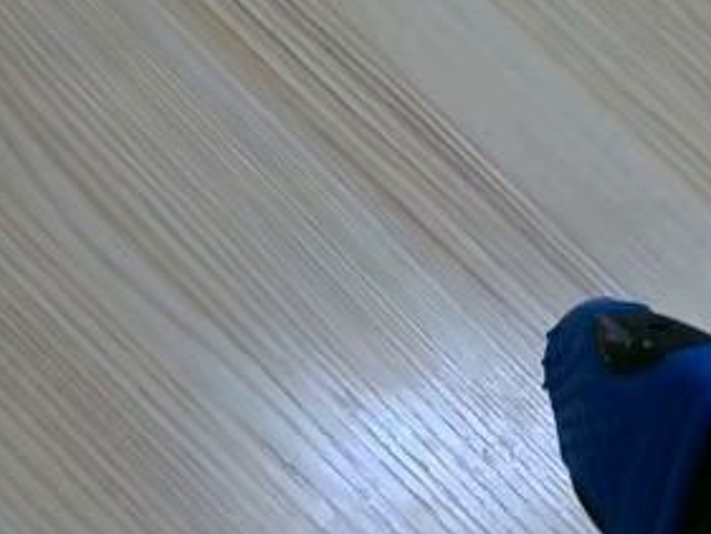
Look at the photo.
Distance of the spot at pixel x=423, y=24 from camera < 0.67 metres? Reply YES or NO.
YES.
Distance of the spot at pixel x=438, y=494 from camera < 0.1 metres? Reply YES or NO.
NO.
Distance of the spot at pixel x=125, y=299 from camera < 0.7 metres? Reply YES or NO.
YES.
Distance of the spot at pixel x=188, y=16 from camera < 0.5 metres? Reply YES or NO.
YES.
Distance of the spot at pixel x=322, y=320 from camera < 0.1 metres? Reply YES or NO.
NO.
